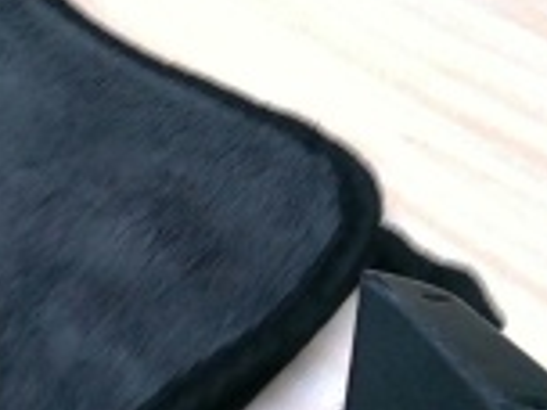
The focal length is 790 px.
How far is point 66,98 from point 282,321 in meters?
0.079

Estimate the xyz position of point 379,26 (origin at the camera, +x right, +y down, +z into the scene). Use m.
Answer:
(0.029, -0.051, 0.244)

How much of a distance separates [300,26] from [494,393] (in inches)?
6.94

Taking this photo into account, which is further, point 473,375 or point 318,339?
point 318,339

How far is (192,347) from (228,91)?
0.239 feet

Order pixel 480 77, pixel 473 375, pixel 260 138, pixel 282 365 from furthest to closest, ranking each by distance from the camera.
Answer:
pixel 480 77 > pixel 260 138 > pixel 282 365 > pixel 473 375

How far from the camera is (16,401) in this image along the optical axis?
141 mm

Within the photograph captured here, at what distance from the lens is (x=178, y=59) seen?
22.4 cm

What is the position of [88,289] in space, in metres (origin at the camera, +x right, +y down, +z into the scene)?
(-0.038, 0.017, 0.159)

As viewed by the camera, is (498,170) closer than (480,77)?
Yes

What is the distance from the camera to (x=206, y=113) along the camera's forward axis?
0.639 ft

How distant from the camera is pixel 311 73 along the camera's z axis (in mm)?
227

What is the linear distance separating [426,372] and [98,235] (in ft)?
0.317

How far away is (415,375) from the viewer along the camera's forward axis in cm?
9.0

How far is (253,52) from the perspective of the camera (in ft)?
0.756

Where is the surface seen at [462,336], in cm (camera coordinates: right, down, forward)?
(2.0, 1.4, 8.9)

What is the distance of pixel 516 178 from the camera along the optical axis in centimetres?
21.1

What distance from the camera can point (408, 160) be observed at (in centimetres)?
21.0

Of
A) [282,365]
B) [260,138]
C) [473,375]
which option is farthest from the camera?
[260,138]

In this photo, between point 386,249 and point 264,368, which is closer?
point 264,368

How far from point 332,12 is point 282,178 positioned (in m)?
0.081

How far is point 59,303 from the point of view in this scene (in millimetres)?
156
